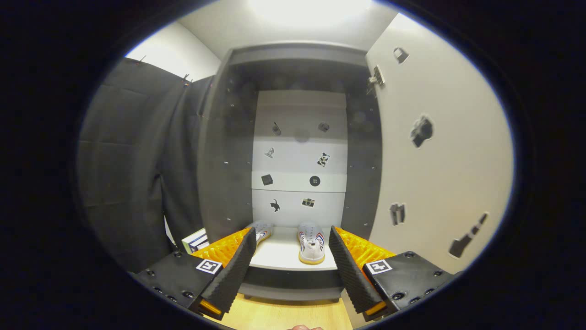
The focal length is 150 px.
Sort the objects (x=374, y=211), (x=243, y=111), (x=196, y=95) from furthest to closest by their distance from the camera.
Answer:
(x=196, y=95) → (x=243, y=111) → (x=374, y=211)

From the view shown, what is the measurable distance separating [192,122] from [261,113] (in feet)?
1.685

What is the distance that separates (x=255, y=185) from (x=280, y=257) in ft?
1.005

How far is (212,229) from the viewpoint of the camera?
0.839 feet

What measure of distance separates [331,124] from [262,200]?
0.405 meters

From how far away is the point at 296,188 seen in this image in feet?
1.722

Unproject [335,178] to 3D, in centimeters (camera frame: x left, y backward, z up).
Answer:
(-13.9, -51.4, -2.8)

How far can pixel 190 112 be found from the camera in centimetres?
67.7

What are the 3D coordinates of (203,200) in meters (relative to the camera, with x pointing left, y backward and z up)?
(0.174, -0.240, -0.064)

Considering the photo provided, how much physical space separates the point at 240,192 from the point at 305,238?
9.63 inches

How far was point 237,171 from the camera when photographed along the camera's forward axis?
400 mm

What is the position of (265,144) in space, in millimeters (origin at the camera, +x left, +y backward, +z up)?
(109, -522, 110)

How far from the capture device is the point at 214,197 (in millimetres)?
280

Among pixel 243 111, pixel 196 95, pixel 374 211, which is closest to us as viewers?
pixel 374 211

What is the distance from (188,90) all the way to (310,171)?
1.034m

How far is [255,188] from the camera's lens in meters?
0.533

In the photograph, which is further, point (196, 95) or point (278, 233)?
point (196, 95)

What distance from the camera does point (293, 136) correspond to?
515mm

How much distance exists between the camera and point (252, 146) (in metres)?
0.515

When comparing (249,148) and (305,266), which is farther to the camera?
(249,148)

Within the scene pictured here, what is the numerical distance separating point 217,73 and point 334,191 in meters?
0.539

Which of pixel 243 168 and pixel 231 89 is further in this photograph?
pixel 243 168

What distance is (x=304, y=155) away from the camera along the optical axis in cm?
51.7
